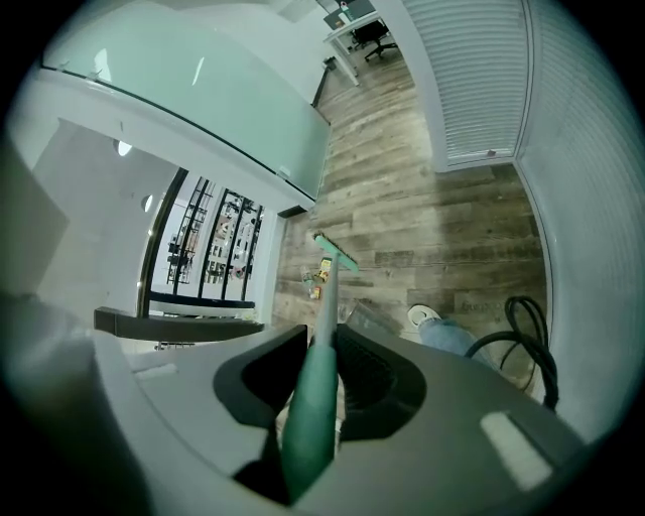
i need the depth for point <207, 251>
Report lengths in metres.
It's 1.047 metres away.
What's the distance to point <257, 122> from the camera position? Report lengths in metres.
It's about 0.821 metres away.
Estimate how far point <257, 122> lies from point <256, 196> in the physical scene. Report lengths in metres.
approx 0.566 metres
Check which of point <292, 222> and point <319, 340> is farther from the camera.
Looks like point <292, 222>.
Give the depth of point <351, 251> relative to the camera. Report lengths in metres.
About 0.946 metres from the camera.
I want to know how far point <256, 196> is from the camera. Report lengths in metres.
1.168 metres from the camera.
